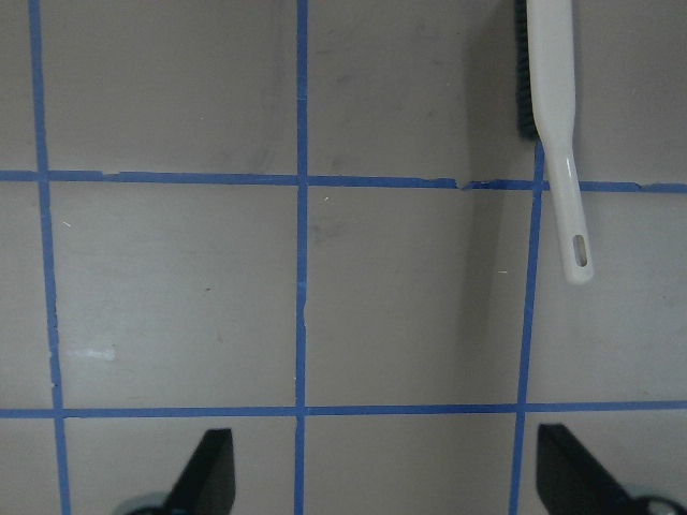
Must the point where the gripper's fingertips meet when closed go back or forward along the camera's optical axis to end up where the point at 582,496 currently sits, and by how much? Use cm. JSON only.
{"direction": "back", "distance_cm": 4.2}

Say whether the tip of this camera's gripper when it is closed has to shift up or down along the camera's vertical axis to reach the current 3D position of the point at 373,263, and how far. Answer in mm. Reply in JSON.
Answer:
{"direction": "up", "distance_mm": 51}

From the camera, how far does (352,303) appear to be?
50.9 cm

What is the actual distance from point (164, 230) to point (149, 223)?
0.050ft

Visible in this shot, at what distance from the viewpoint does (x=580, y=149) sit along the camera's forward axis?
503mm

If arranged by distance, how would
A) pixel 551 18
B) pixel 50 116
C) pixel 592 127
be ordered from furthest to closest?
pixel 592 127, pixel 50 116, pixel 551 18

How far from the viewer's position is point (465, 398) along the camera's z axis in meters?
0.533

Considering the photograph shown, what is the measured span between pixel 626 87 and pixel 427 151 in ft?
0.694

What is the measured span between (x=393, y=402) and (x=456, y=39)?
373 mm

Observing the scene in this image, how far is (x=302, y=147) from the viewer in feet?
1.581

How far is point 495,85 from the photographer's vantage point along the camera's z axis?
1.598 ft

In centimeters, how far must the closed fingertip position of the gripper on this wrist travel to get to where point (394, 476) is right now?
42.4

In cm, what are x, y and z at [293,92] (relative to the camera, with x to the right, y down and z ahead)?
(-5.4, -15.4, 47.4)

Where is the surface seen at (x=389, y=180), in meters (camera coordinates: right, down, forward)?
(0.039, -0.073, 0.493)

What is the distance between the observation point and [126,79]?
0.460m

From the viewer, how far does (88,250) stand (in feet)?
1.579

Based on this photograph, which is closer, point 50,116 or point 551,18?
point 551,18

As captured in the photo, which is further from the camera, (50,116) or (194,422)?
(194,422)

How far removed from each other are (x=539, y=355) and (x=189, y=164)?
41.1 cm

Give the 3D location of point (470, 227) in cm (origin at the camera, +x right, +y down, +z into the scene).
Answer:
(12.3, -2.7, 50.6)

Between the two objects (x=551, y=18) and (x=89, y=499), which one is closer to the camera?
(x=551, y=18)

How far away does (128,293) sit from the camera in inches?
19.30

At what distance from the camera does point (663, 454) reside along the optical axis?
0.561 meters

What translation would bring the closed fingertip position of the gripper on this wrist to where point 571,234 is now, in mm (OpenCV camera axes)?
(180, -77, 268)

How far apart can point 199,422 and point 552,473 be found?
0.450 meters

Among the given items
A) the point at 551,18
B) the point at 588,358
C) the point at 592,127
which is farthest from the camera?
the point at 588,358

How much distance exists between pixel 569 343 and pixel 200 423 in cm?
40.0
